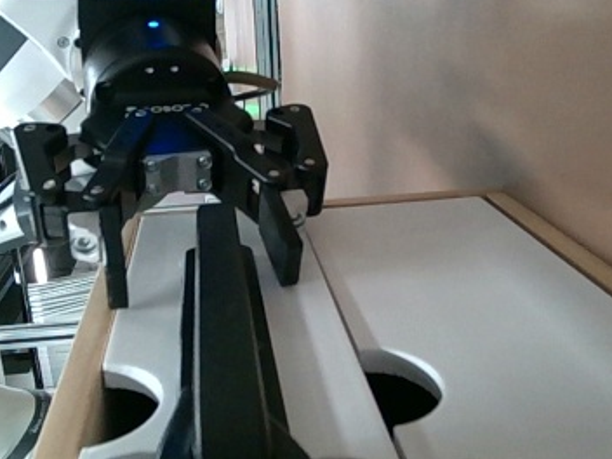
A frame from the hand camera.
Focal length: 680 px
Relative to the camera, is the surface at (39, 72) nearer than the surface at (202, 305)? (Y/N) N.
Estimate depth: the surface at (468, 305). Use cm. 23.6 centimetres.
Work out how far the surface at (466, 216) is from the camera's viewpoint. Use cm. 32.3 centimetres.
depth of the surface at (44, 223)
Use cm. 26.6 centimetres.
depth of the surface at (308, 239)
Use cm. 29.7 centimetres.
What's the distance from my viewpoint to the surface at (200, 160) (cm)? 28.0 centimetres.
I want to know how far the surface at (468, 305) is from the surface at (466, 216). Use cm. 9.5 centimetres.
